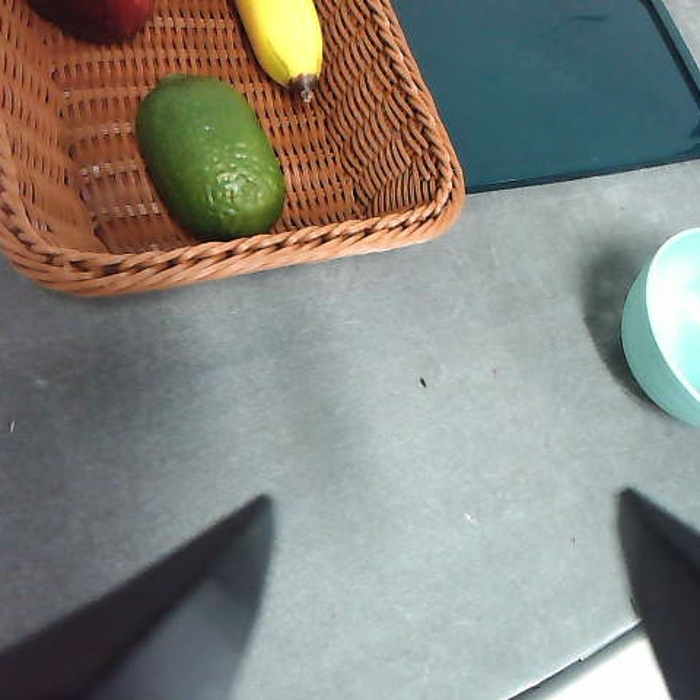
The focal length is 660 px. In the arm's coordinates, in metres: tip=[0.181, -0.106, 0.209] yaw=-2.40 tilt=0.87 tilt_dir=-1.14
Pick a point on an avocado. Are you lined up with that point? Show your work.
Avocado: at (212, 155)
Where the gripper would land if lowered vertically: (303, 605)
Error right in the picture ≈ -0.063 m
Error up in the picture ≈ 0.167 m
Picture right, in the arm's axes = (cos(yaw), sin(yaw)) = (cos(-2.40), sin(-2.40)) = (-0.737, -0.675)
Picture up, in the arm's axes = (-sin(yaw), cos(yaw)) = (0.675, -0.737)
Move = error right * picture right + error up * picture up = -0.063 * (-0.737, -0.675) + 0.167 * (0.675, -0.737) = (0.159, -0.081) m
Target = tip + move = (0.181, -0.106) + (0.159, -0.081) = (0.340, -0.187) m
Distance to move = sqrt(0.159^2 + (-0.081)^2) = 0.178 m
Lined up (within 0.02 m)? 0.178 >= 0.02, so no
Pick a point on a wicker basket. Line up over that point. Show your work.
Wicker basket: at (395, 219)
Where the gripper would land if lowered vertically: (303, 605)
Error right in the picture ≈ 0.018 m
Error up in the picture ≈ 0.157 m
Picture right, in the arm's axes = (cos(yaw), sin(yaw)) = (cos(-2.40), sin(-2.40)) = (-0.737, -0.675)
Picture up, in the arm's axes = (-sin(yaw), cos(yaw)) = (0.675, -0.737)
Move = error right * picture right + error up * picture up = 0.018 * (-0.737, -0.675) + 0.157 * (0.675, -0.737) = (0.093, -0.128) m
Target = tip + move = (0.181, -0.106) + (0.093, -0.128) = (0.274, -0.234) m
Distance to move = sqrt(0.093^2 + (-0.128)^2) = 0.158 m
Lined up to begin with (within 0.02 m)? 0.158 >= 0.02, so no
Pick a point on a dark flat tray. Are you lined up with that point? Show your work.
Dark flat tray: at (554, 80)
Where the gripper would land if lowered vertically: (303, 605)
Error right in the picture ≈ 0.141 m
Error up in the picture ≈ 0.342 m
Picture right, in the arm's axes = (cos(yaw), sin(yaw)) = (cos(-2.40), sin(-2.40)) = (-0.737, -0.675)
Picture up, in the arm's axes = (-sin(yaw), cos(yaw)) = (0.675, -0.737)
Move = error right * picture right + error up * picture up = 0.141 * (-0.737, -0.675) + 0.342 * (0.675, -0.737) = (0.127, -0.347) m
Target = tip + move = (0.181, -0.106) + (0.127, -0.347) = (0.308, -0.453) m
Distance to move = sqrt(0.127^2 + (-0.347)^2) = 0.370 m
Lined up (within 0.02 m)? 0.370 >= 0.02, so no
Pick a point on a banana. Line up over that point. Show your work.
Banana: at (285, 35)
Where the gripper would land if lowered vertically: (303, 605)
Error right in the picture ≈ -0.040 m
Error up in the picture ≈ 0.258 m
Picture right, in the arm's axes = (cos(yaw), sin(yaw)) = (cos(-2.40), sin(-2.40)) = (-0.737, -0.675)
Picture up, in the arm's axes = (-sin(yaw), cos(yaw)) = (0.675, -0.737)
Move = error right * picture right + error up * picture up = -0.040 * (-0.737, -0.675) + 0.258 * (0.675, -0.737) = (0.204, -0.163) m
Target = tip + move = (0.181, -0.106) + (0.204, -0.163) = (0.385, -0.269) m
Distance to move = sqrt(0.204^2 + (-0.163)^2) = 0.261 m
Lined up to begin with (within 0.02 m)? 0.261 >= 0.02, so no
